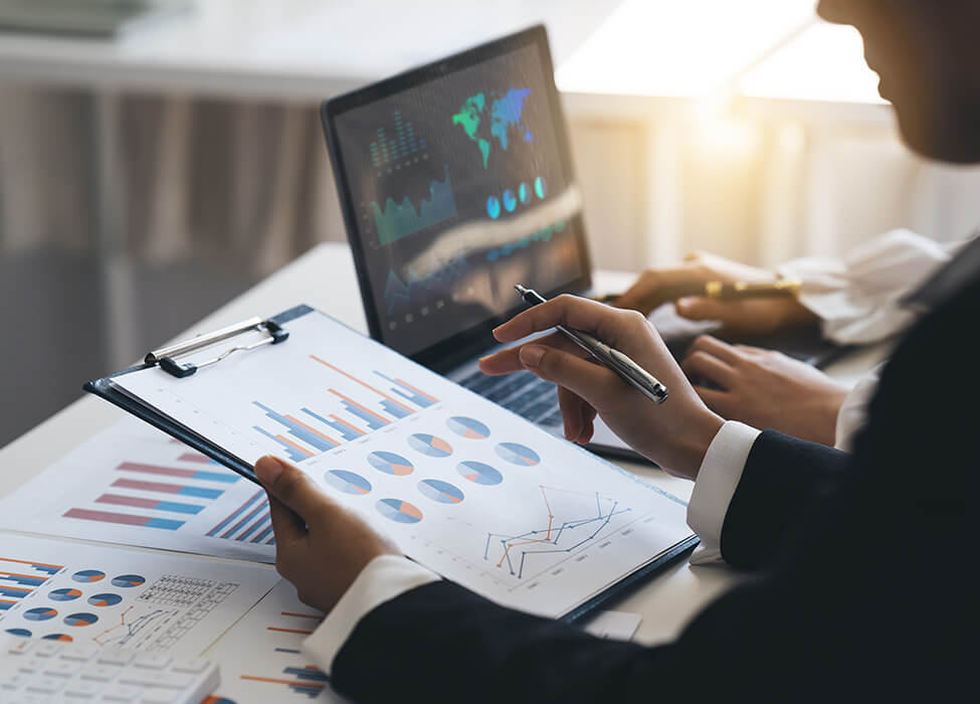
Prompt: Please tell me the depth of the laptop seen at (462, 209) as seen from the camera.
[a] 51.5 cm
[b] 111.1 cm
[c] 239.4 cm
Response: [b]

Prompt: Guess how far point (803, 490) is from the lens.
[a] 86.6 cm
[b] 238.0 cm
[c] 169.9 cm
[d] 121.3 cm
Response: [a]

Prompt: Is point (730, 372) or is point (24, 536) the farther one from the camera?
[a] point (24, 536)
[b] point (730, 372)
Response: [b]

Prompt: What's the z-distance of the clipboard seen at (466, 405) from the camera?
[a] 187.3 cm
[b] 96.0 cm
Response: [b]

